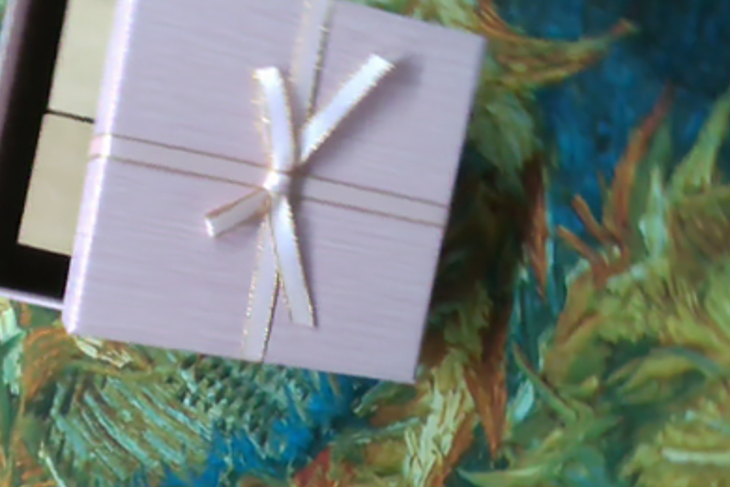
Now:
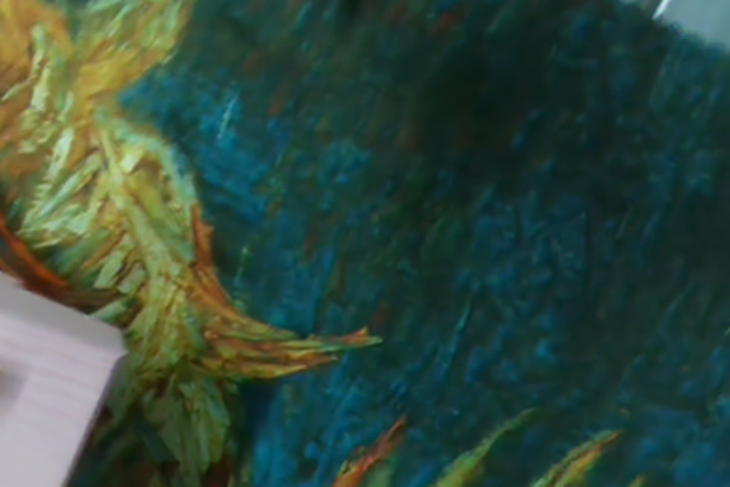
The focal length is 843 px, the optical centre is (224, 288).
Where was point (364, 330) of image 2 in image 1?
[624, 21]
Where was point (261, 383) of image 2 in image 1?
[551, 85]
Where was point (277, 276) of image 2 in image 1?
out of view
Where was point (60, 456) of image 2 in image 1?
[456, 126]
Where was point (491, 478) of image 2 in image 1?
out of view
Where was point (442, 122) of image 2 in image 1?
out of view
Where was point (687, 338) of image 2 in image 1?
out of view
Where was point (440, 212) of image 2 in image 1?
out of view
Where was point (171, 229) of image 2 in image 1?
out of view
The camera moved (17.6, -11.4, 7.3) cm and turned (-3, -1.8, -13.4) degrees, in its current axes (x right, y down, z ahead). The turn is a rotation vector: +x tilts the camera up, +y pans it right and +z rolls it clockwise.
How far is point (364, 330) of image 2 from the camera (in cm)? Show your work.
Match in image 1: (624, 21)
Lens distortion: small
Corrected for the turn = (624, 21) rotated by (3, 1.8, 13.4) degrees = (721, 74)
Parallax in x = 721 - 364 = 357 px
Pixels from centre = 721 - 224 = 497 px
Depth = (focal length * move right - pixels from centre * move ahead) / parallax = (843 * 17.6 - 497 * 7.3) / 357 = (14836.8 - 3628.1) / 357 = 11208.7 / 357 = 31.4 cm
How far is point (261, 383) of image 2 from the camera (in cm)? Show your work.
Match in image 1: (551, 85)
Lens distortion: small
Corrected for the turn = (551, 85) rotated by (3, 1.8, 13.4) degrees = (630, 122)
Parallax in x = 630 - 261 = 369 px
Pixels from centre = 630 - 224 = 406 px
Depth = (focal length * move right - pixels from centre * move ahead) / parallax = (843 * 17.6 - 406 * 7.3) / 369 = (14836.8 - 2963.8) / 369 = 11873 / 369 = 32.2 cm
